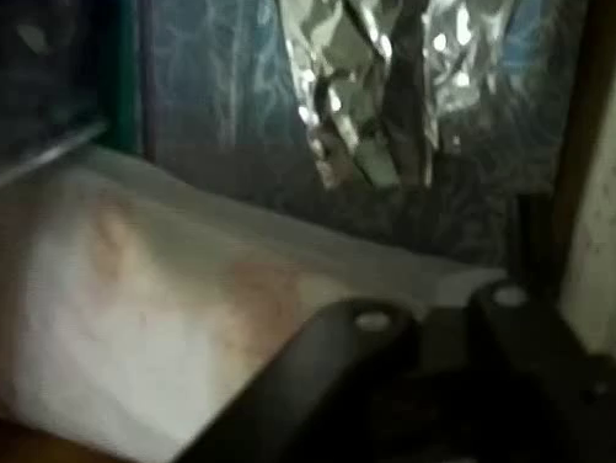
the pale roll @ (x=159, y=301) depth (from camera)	25.2 cm
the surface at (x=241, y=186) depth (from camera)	26.7 cm
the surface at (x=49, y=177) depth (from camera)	26.4 cm
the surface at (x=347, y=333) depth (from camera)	11.8 cm
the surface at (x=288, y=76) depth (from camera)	25.4 cm
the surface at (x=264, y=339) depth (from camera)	24.4 cm
